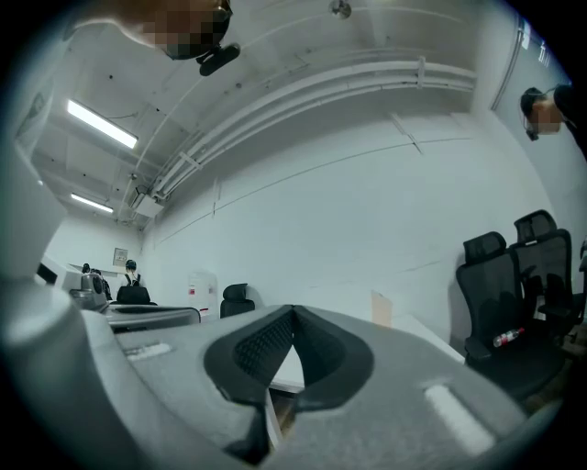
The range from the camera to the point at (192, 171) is 170.2 centimetres.
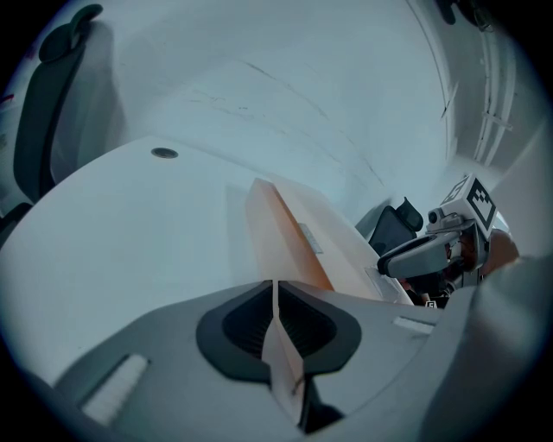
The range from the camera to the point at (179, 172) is 23.1 centimetres.
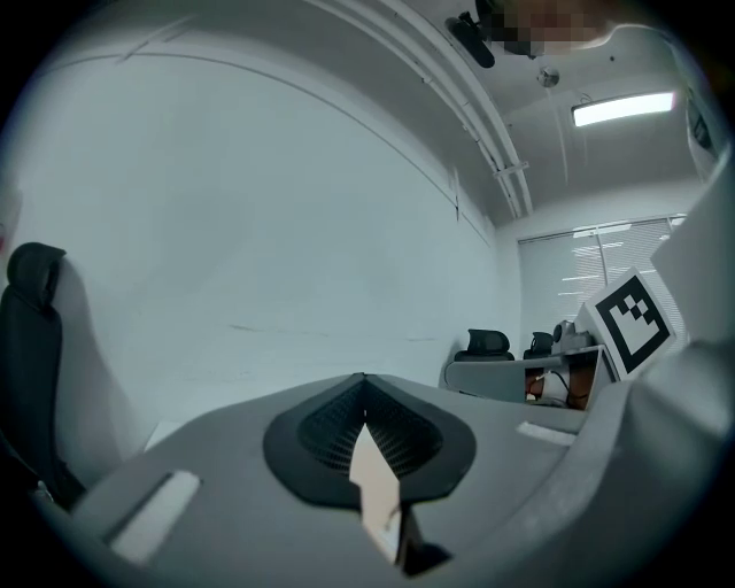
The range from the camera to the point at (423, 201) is 102.5 centimetres.
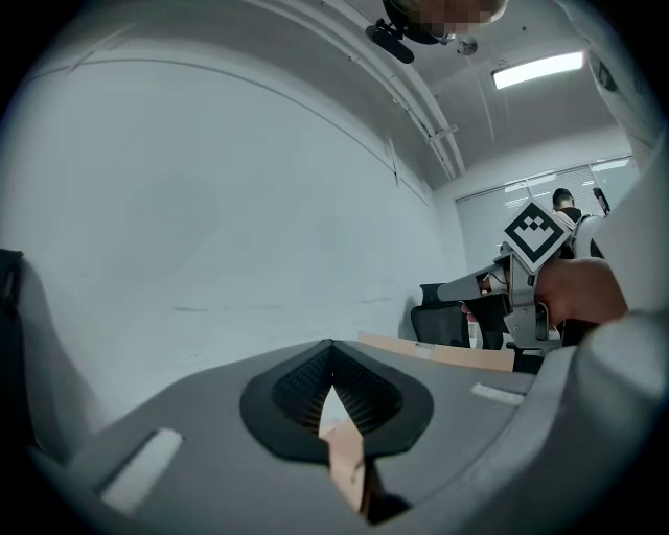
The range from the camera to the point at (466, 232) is 187.3 centimetres.
